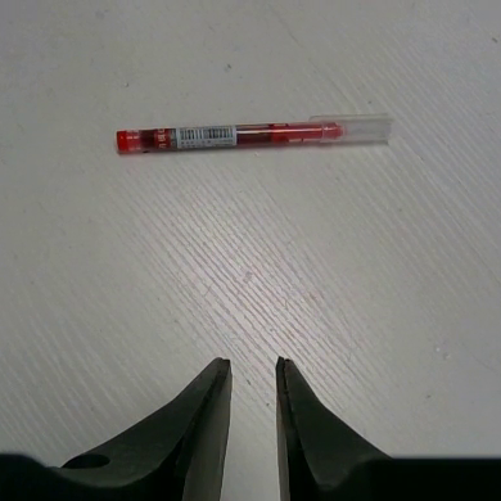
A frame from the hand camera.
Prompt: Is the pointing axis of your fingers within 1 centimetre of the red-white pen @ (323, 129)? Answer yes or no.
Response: No.

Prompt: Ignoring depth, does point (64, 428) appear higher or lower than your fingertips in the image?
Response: Lower.

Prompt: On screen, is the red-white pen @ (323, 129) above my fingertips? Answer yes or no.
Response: Yes.

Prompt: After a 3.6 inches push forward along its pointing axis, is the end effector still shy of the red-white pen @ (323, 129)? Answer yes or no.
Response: Yes.

